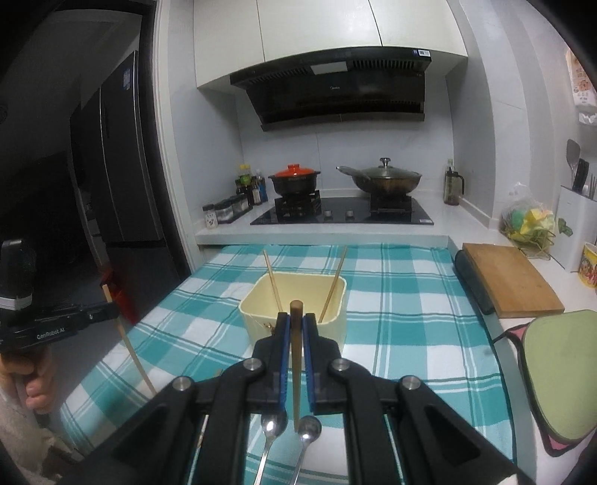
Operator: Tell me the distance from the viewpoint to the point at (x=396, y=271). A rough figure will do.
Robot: ~24 inches
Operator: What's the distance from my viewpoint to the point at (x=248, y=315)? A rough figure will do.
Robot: ~13 inches
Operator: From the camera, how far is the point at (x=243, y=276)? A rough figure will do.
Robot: ~27 inches
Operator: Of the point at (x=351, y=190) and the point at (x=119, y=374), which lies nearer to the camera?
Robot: the point at (x=119, y=374)
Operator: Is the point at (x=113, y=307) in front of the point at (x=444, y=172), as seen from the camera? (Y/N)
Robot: Y
